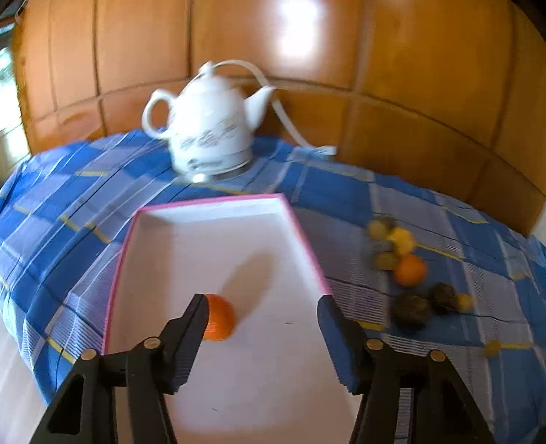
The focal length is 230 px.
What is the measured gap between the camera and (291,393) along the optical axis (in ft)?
0.457

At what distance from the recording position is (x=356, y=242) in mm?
288

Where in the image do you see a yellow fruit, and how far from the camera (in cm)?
(403, 239), 26.5 cm

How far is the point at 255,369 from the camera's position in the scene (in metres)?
0.153

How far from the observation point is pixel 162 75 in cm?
45.8

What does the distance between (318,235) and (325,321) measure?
19.6 centimetres

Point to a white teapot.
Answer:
[209, 136]

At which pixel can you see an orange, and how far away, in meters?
[222,323], 0.158 meters

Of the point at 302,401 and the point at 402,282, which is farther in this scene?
the point at 402,282

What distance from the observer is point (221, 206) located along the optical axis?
0.282 meters

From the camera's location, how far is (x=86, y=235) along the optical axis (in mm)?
230

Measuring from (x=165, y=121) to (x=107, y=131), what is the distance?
279mm

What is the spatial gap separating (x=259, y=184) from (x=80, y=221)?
0.305 metres

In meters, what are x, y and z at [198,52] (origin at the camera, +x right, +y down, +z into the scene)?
(-0.169, -0.409, 0.411)

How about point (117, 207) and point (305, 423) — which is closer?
point (305, 423)

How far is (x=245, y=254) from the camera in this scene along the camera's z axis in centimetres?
24.9

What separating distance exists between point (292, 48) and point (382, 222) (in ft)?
1.279

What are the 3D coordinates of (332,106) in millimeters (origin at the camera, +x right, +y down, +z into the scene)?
(132, -253, 439)

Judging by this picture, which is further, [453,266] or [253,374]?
[453,266]

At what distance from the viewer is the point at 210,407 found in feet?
0.404
